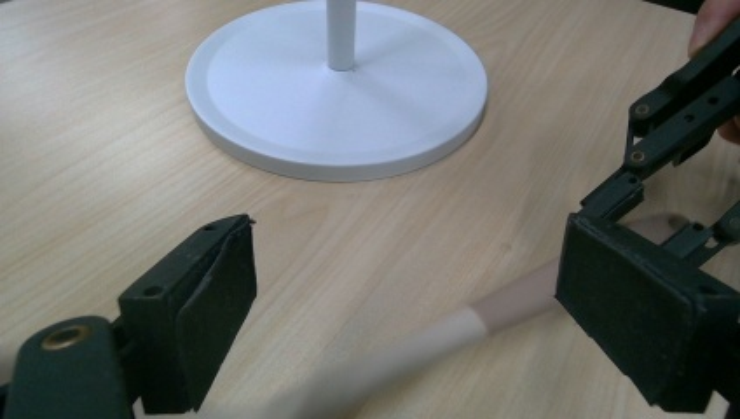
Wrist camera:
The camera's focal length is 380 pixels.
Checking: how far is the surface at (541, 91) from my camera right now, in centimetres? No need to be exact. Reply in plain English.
It's 28 centimetres away.

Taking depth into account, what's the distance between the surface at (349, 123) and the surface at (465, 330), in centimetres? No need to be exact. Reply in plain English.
~13 centimetres

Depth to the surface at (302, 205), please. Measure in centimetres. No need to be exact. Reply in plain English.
Looks like 20 centimetres.

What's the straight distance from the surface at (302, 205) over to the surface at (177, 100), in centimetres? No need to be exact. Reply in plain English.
roughly 12 centimetres

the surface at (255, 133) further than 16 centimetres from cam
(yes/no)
yes

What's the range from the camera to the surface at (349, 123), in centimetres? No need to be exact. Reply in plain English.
About 22 centimetres.

